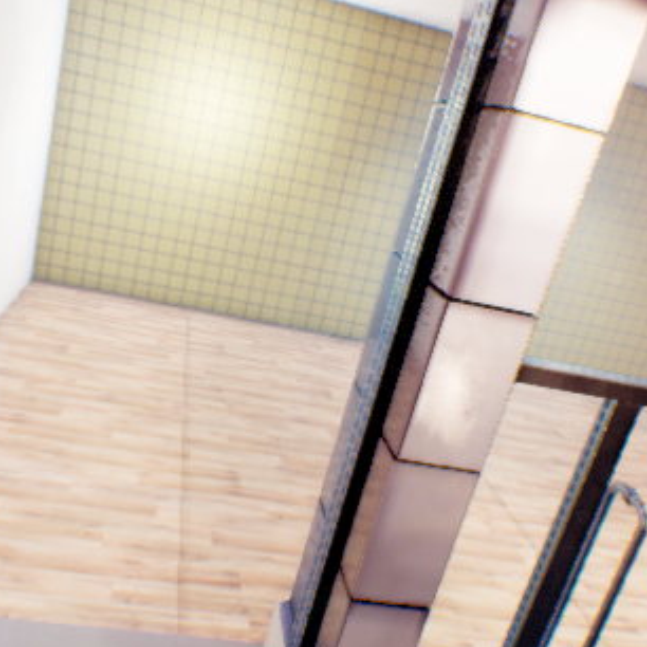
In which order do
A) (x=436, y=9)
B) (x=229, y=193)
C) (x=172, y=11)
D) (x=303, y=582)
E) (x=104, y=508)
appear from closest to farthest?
(x=303, y=582) < (x=104, y=508) < (x=436, y=9) < (x=172, y=11) < (x=229, y=193)

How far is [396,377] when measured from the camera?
2.36 metres

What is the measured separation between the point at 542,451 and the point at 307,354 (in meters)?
3.14

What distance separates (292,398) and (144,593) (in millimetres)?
3626

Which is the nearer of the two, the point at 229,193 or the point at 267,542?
the point at 267,542

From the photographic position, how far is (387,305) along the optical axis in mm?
2596

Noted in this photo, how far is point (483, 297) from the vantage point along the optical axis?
2.12m

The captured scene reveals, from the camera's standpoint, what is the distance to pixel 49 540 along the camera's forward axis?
4.34 meters

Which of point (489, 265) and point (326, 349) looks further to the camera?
point (326, 349)

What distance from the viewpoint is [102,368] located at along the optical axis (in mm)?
6999

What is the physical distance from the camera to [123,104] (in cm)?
855

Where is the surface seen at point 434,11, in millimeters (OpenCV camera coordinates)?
(1223, -3516, 7705)

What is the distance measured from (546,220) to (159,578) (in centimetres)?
342

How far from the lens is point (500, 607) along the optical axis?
16.4 feet

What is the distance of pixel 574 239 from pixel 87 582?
28.2 ft

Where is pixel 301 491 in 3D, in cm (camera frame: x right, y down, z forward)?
(-21, 143, 577)

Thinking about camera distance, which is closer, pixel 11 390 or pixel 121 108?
pixel 11 390

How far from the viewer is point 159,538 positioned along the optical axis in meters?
4.67

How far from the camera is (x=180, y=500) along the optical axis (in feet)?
17.0

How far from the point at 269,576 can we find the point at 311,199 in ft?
19.4

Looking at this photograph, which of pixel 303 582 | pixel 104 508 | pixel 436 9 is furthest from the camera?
pixel 436 9

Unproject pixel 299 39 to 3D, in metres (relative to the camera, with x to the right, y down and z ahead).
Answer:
(-0.34, -3.67, 8.70)

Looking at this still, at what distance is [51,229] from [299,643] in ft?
24.9
